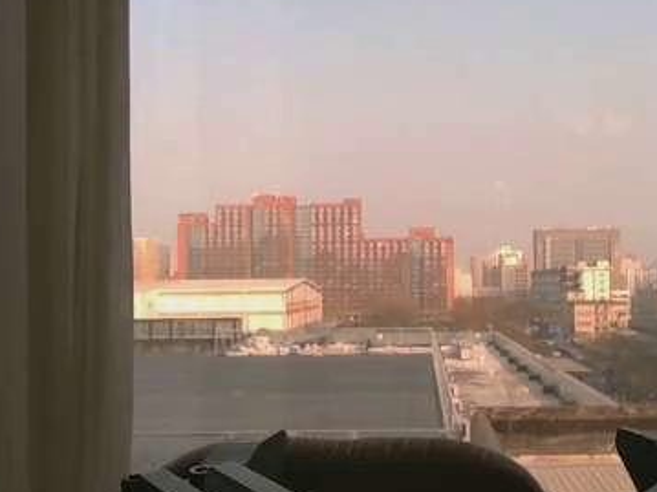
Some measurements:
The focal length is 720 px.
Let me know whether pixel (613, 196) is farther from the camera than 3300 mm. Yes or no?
No
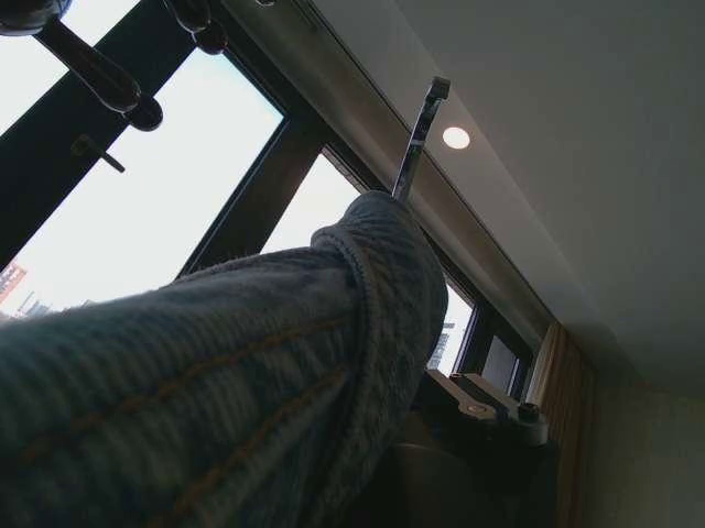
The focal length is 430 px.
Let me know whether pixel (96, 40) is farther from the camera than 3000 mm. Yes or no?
No
